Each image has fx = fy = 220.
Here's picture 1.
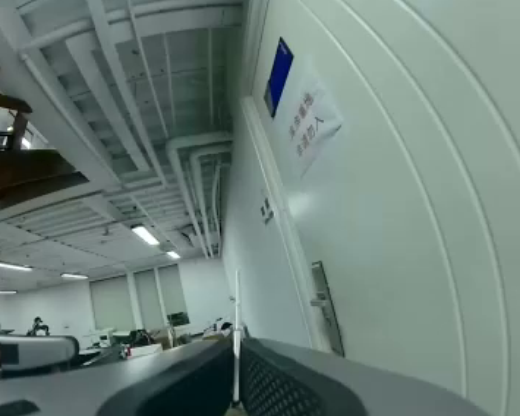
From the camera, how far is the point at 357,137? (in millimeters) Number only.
468
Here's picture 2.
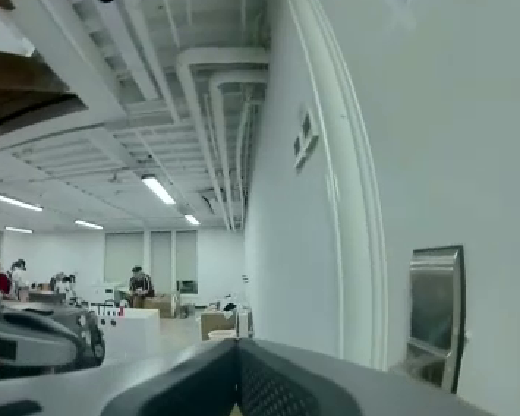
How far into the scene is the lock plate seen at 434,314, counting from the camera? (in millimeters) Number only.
187
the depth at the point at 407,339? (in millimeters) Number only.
218
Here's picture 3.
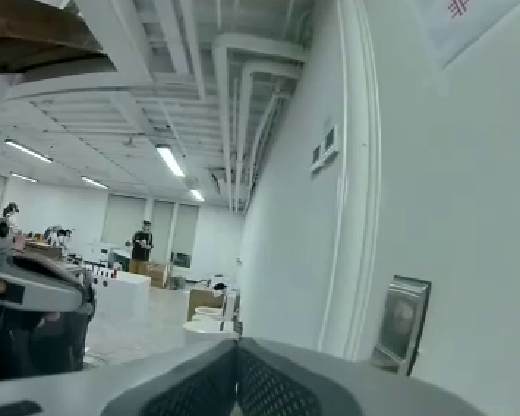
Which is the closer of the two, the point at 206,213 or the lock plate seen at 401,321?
lock plate seen at 401,321
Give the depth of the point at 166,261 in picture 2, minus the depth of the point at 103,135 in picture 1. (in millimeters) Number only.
1982
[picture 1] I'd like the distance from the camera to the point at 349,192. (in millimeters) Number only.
530
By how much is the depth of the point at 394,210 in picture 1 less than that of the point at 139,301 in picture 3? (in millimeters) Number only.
2732
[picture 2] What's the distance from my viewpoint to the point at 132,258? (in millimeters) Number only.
3591
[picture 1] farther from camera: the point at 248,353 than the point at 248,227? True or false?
false
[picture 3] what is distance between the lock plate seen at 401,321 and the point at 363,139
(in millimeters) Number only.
349
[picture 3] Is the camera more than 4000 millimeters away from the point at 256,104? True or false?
false
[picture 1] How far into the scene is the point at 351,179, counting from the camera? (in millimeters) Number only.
515
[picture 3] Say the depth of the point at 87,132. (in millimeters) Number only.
2422
